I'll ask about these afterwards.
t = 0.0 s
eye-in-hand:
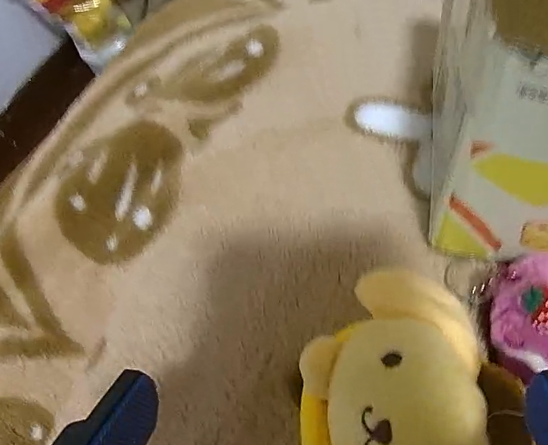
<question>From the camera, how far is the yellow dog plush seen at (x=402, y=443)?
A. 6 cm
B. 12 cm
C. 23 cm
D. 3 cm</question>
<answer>B</answer>
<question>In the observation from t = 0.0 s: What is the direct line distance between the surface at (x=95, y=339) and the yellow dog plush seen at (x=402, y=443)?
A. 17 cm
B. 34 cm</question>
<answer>A</answer>
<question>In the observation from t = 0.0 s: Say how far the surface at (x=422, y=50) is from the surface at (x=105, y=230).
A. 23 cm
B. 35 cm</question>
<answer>A</answer>
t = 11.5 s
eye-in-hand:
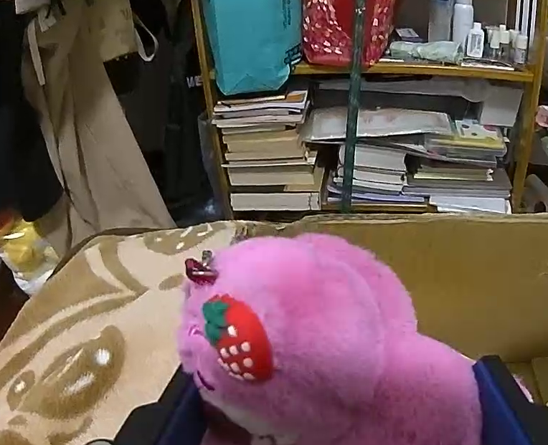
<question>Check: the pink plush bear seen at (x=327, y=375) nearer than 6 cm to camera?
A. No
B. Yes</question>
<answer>A</answer>
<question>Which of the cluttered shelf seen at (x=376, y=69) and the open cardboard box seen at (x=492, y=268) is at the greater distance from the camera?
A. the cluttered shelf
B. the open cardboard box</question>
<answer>A</answer>
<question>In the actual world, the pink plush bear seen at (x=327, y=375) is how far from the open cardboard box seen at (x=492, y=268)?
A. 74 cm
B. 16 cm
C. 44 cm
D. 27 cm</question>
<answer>B</answer>
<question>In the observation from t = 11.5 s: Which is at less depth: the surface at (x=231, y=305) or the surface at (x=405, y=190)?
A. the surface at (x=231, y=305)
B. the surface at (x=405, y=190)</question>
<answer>A</answer>
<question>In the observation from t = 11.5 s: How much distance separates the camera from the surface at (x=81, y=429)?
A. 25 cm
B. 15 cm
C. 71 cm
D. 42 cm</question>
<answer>A</answer>
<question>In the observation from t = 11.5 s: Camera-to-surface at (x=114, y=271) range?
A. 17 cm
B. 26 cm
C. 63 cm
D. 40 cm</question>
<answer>D</answer>
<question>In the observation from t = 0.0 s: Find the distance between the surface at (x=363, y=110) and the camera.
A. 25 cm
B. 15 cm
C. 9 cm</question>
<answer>A</answer>
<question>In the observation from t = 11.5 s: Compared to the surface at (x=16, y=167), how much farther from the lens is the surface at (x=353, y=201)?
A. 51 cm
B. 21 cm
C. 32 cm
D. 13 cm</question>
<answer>B</answer>
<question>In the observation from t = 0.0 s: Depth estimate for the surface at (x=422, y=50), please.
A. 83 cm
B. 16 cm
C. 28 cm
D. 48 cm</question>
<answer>C</answer>
